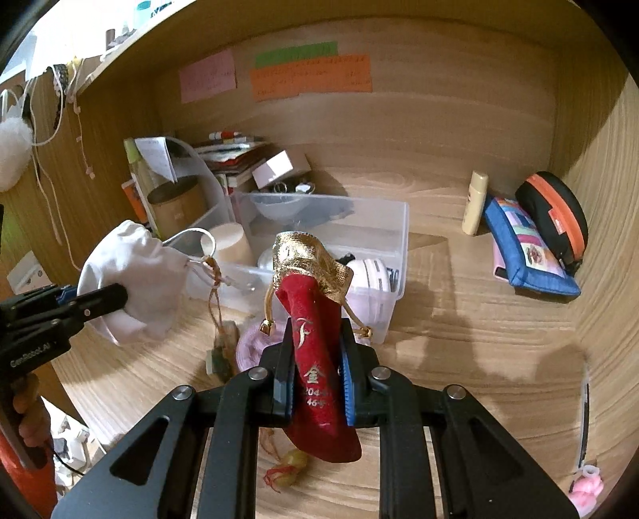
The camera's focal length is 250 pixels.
Where along the depth axis is the point at (256, 140), counting from the camera, in mm? Format: JSON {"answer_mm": 394}
Okay, how far behind the white pouch seen at (128, 276) does the cream bottle seen at (475, 202) sit, in mm? Format: JSON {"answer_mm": 160}
distance camera the point at (323, 426)
I need it in mm. Format: JSON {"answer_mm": 66}
What's the camera's distance to the point at (416, 257), in mm? Format: JSON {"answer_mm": 314}
What's the depth to the point at (157, 129), in mm? Format: JSON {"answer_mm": 417}
For this image, is the point at (167, 171) less than 200 millimetres away from the camera? Format: JSON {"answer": false}
